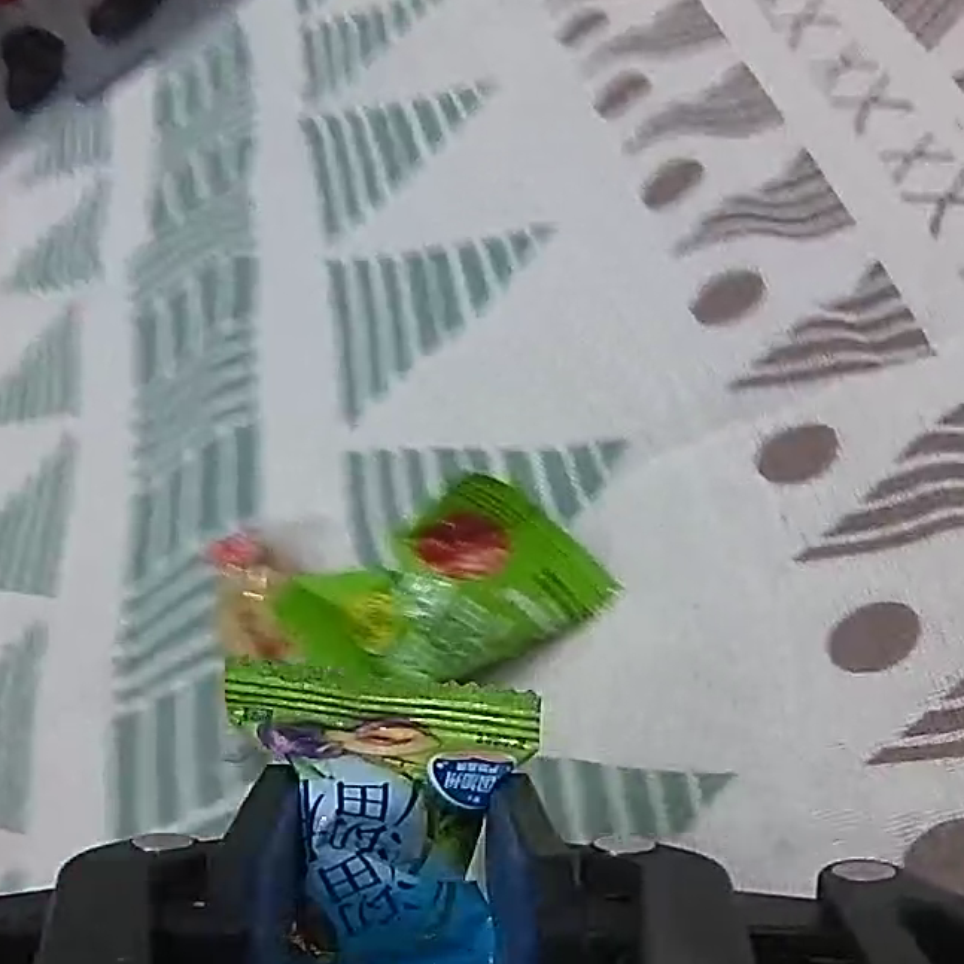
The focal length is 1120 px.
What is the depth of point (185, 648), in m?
0.285
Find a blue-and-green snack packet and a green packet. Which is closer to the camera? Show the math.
Blue-and-green snack packet: pixel (397, 766), depth ≈ 13.8 cm
Green packet: pixel (487, 577), depth ≈ 22.2 cm
Comparison: 13.8 < 22.2
Closer to the camera: blue-and-green snack packet
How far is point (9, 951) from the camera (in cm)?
8.7
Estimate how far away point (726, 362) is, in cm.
23.8
